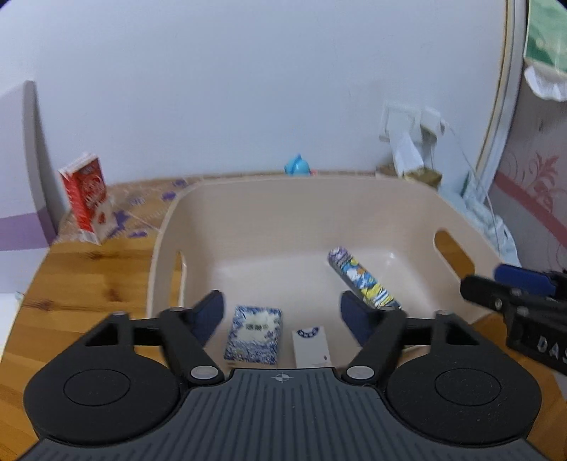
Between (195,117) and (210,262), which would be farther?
(195,117)

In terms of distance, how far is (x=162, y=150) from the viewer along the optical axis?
486 mm

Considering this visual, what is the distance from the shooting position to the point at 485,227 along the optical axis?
0.500 meters

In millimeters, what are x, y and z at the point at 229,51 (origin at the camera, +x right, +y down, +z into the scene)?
(-97, -327, 393)

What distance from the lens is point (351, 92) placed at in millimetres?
477

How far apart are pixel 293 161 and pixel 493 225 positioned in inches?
19.80

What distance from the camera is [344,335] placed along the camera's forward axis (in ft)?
0.847

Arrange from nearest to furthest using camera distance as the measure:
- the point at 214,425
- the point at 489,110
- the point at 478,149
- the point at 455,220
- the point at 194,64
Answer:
the point at 214,425 < the point at 455,220 < the point at 194,64 < the point at 489,110 < the point at 478,149

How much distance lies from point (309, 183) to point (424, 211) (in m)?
0.152

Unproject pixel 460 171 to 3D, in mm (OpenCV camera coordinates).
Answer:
(533, -181, 648)

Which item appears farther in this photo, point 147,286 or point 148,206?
point 148,206

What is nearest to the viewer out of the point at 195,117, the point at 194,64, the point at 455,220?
the point at 455,220

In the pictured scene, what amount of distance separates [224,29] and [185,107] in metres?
0.170

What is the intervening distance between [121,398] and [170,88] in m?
0.511

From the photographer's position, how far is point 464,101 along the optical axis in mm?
508

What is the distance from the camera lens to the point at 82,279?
283mm

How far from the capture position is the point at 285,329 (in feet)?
0.856

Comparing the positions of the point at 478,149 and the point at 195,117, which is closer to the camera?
the point at 195,117

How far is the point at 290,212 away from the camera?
29.8 centimetres

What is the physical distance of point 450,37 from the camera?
1.300 feet

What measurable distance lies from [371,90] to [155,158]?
1.564 feet

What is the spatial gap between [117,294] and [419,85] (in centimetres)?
69.4

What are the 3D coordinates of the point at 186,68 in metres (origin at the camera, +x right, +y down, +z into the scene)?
(-0.176, -0.301, 0.396)
